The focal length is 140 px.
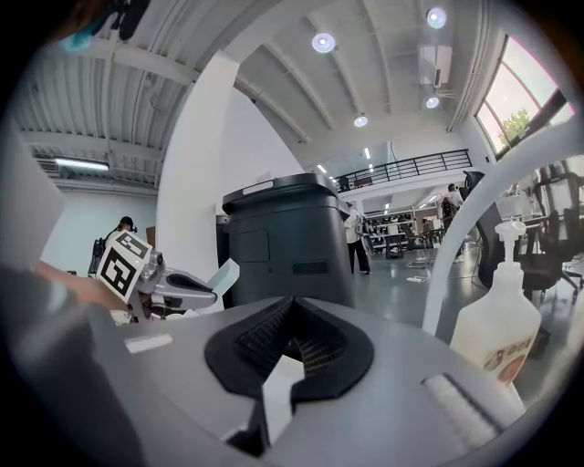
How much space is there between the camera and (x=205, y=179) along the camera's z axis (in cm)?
53.7

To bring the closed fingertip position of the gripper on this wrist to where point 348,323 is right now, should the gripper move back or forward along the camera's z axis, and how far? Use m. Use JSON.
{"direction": "back", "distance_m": 0.042}

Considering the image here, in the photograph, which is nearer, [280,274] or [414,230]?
[280,274]

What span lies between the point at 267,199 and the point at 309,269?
30.0cm

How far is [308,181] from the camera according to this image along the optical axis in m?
0.442

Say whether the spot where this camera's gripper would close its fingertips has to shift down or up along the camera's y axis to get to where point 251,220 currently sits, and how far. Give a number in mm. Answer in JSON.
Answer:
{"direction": "up", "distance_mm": 87}

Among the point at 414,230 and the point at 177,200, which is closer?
the point at 177,200

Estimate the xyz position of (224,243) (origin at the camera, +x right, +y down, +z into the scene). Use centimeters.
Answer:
(-40.9, 9.0, 73.8)

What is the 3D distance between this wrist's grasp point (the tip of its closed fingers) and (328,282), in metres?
0.380

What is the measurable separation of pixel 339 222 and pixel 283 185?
249 millimetres

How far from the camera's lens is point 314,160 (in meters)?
5.794

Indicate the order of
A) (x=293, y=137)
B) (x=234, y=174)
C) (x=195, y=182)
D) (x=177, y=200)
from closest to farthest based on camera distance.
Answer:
(x=177, y=200) < (x=195, y=182) < (x=234, y=174) < (x=293, y=137)

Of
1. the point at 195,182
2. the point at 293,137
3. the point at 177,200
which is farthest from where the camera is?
the point at 293,137

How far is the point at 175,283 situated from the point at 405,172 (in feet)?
21.180

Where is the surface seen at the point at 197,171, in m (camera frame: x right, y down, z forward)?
(-0.427, -0.248, 0.504)

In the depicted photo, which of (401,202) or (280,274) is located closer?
(280,274)

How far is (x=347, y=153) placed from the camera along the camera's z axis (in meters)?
5.175

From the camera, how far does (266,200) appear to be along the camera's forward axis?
0.516m

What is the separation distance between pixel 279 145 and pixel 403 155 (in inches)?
204.73

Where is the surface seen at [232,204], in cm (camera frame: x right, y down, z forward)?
(-26.8, -10.1, 55.3)

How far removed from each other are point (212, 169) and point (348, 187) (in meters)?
5.880

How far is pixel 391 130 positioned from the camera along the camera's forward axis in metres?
4.042

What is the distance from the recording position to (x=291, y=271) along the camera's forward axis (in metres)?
0.473

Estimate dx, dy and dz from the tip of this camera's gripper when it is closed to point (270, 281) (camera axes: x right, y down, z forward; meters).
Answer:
(-0.085, 0.147, 0.388)

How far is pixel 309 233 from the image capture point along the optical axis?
47.4cm

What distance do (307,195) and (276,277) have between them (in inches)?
12.65

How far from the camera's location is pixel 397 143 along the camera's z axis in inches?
165.61
